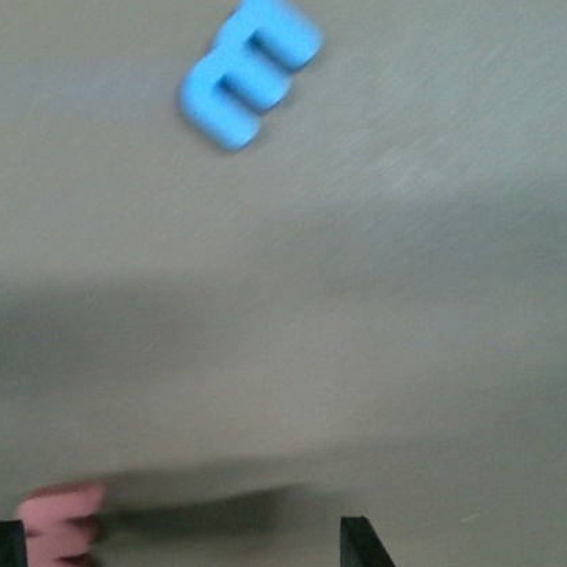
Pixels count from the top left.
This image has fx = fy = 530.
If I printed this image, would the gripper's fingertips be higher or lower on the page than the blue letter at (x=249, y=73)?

lower

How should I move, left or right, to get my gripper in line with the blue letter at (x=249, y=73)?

right

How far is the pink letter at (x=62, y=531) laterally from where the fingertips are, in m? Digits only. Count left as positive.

0.039

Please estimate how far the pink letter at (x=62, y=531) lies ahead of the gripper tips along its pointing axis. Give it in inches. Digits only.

0.2

